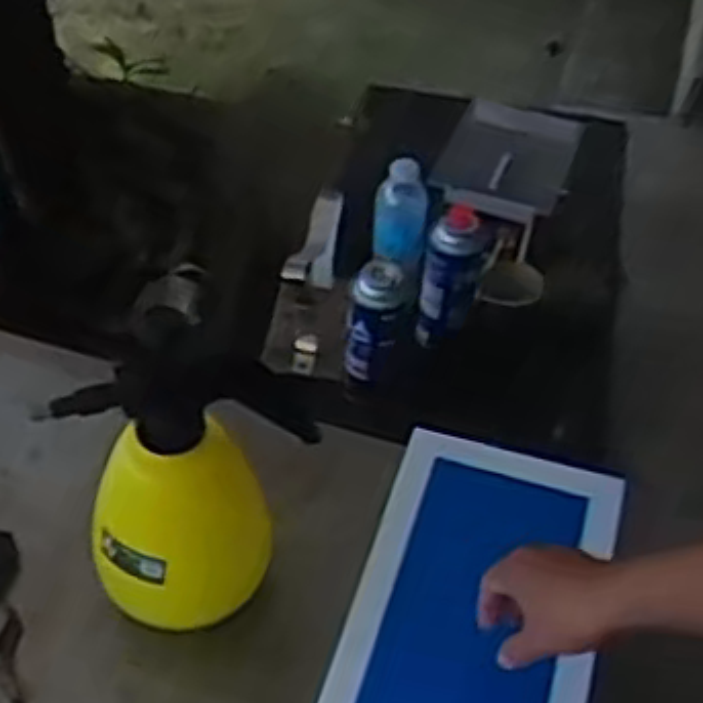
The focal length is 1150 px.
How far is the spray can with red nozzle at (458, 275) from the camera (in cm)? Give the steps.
Edges: (467, 206), (428, 346)
Real size: about 17.4 cm
Apparent size = sqrt((467 - 428)^2 + (346 - 206)^2) = 145 px
Distance = focal length * real size / apparent size = 1150 * 17.4 / 145 = 138.0 cm
